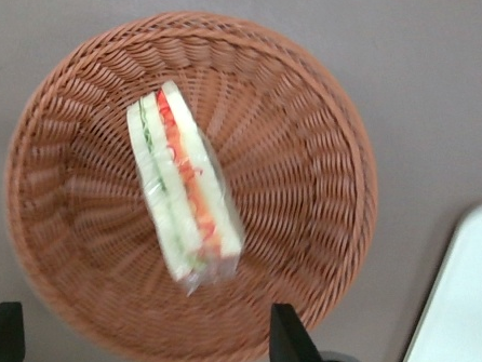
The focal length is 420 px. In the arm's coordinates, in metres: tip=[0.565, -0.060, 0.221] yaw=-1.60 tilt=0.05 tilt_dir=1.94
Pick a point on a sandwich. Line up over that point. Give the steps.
Sandwich: pixel (182, 187)
Going straight down, the gripper lands at: (169, 223)
Error right in the picture ≈ 0.008 m
Error up in the picture ≈ 0.021 m
Picture right, in the arm's axes = (cos(yaw), sin(yaw)) = (cos(-1.60), sin(-1.60)) = (-0.029, -1.000)
Picture up, in the arm's axes = (-sin(yaw), cos(yaw)) = (1.000, -0.029)
Move = error right × picture right + error up × picture up = 0.008 × (-0.029, -1.000) + 0.021 × (1.000, -0.029) = (0.021, -0.009) m
Goal = tip + move = (0.565, -0.060) + (0.021, -0.009) = (0.586, -0.069) m
Length of the move = √(0.021² + (-0.009)²) = 0.023 m
Lined up before the move (within 0.02 m)? 0.023 ≥ 0.02, so no
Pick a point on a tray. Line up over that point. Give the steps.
Tray: pixel (481, 309)
Going straight down, the gripper lands at: (169, 223)
Error right in the picture ≈ 0.286 m
Error up in the picture ≈ -0.120 m
Picture right, in the arm's axes = (cos(yaw), sin(yaw)) = (cos(-1.60), sin(-1.60)) = (-0.029, -1.000)
Picture up, in the arm's axes = (-sin(yaw), cos(yaw)) = (1.000, -0.029)
Move = error right × picture right + error up × picture up = 0.286 × (-0.029, -1.000) + (-0.120) × (1.000, -0.029) = (-0.128, -0.283) m
Goal = tip + move = (0.565, -0.060) + (-0.128, -0.283) = (0.437, -0.343) m
Length of the move = √((-0.128)² + (-0.283)²) = 0.311 m
Lined up before the move (within 0.02 m)? 0.311 ≥ 0.02, so no
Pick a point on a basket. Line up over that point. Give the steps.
Basket: pixel (308, 117)
Going straight down, the gripper lands at: (169, 223)
Error right in the picture ≈ 0.106 m
Error up in the picture ≈ 0.064 m
Picture right, in the arm's axes = (cos(yaw), sin(yaw)) = (cos(-1.60), sin(-1.60)) = (-0.029, -1.000)
Picture up, in the arm's axes = (-sin(yaw), cos(yaw)) = (1.000, -0.029)
Move = error right × picture right + error up × picture up = 0.106 × (-0.029, -1.000) + 0.064 × (1.000, -0.029) = (0.061, -0.108) m
Goal = tip + move = (0.565, -0.060) + (0.061, -0.108) = (0.626, -0.168) m
Length of the move = √(0.061² + (-0.108)²) = 0.124 m
Lined up before the move (within 0.02 m)? 0.124 ≥ 0.02, so no
